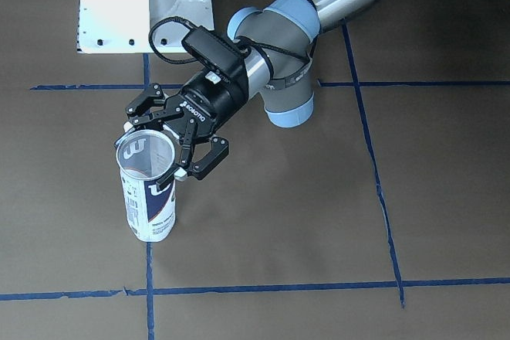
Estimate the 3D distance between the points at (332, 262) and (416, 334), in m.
0.165
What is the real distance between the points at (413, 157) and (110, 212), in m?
0.550
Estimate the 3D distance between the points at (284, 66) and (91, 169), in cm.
36.9
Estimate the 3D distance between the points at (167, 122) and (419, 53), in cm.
63.9
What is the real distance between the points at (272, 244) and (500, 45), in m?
0.662
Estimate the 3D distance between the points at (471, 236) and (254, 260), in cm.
37.4
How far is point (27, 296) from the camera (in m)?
0.823
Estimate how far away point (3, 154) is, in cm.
92.0
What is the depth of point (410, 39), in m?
1.069
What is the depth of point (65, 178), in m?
0.914
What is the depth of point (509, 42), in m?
1.078
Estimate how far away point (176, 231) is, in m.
0.878
